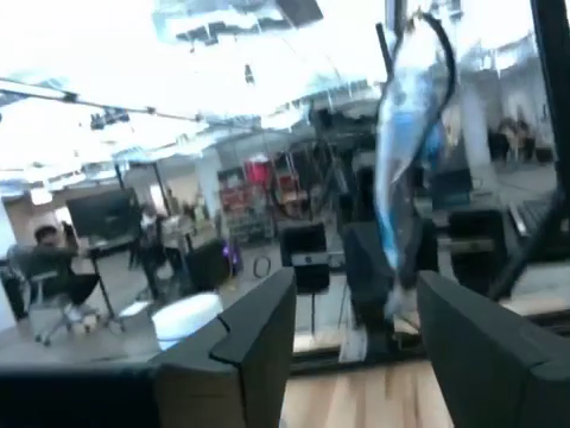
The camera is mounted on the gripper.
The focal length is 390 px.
1. Straight-line distance, the spot at pixel (454, 326) to the spot at pixel (400, 378) in centimetres?
72.5
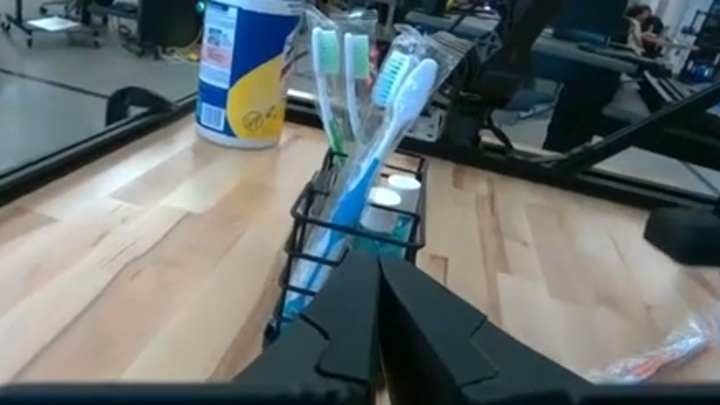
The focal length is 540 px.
2. Straight-line distance, the spot at pixel (511, 358) to the spot at pixel (422, 265) in centimetres?
45.8
